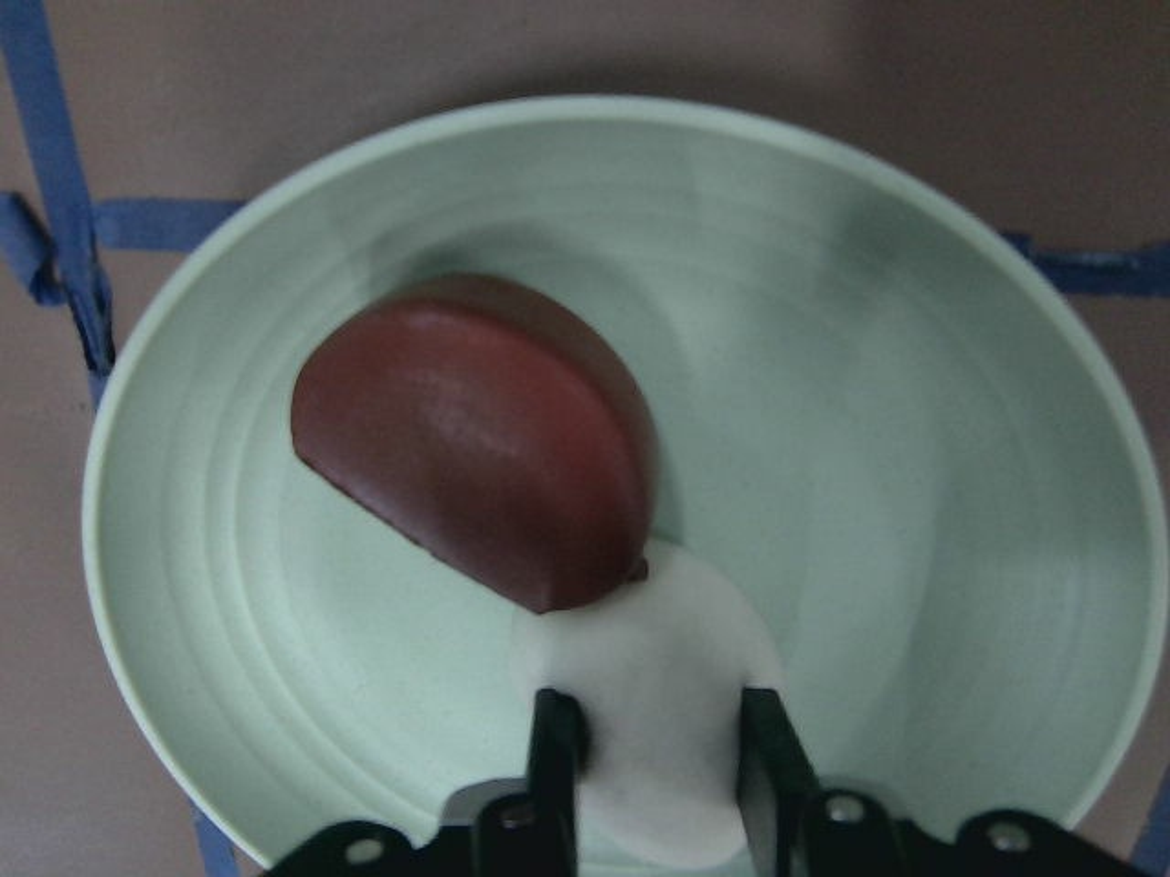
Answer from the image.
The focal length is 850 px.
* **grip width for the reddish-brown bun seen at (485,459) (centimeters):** 5.8
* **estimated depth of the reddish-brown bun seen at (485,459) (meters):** 0.129
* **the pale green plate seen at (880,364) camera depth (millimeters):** 151
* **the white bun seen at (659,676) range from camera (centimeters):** 15.1
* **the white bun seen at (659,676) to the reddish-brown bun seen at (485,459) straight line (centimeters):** 5.3
